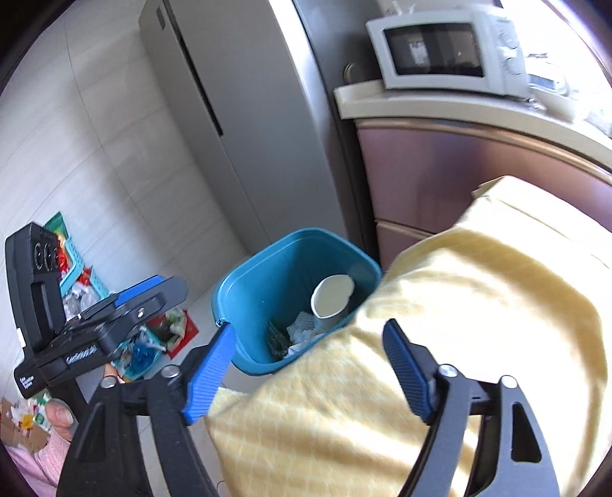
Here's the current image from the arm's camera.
Question: ok so the spot at (166,205) and the yellow cloth at (477,313), which one is further away from the camera in this shot
Answer: spot at (166,205)

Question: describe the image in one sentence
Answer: A wide-angle kitchen view with black and blue gripper fingers in front of a table covered in pale yellow fabric, a blue-green bin with some waste in it, a grey fridge, and a microwave on a counter.

Question: Is distance camera to the spot at (352,218) smaller than 100 cm? Answer yes or no.
Answer: Yes.

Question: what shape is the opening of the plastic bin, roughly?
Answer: It's roughly a rectangle with rounded corners.

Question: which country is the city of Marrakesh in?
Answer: Morocco

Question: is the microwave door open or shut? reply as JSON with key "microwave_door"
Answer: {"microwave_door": "shut"}

Question: Depth estimate for the spot at (244,327), please. (Unit: centimeters) Number only.
Answer: 34.4

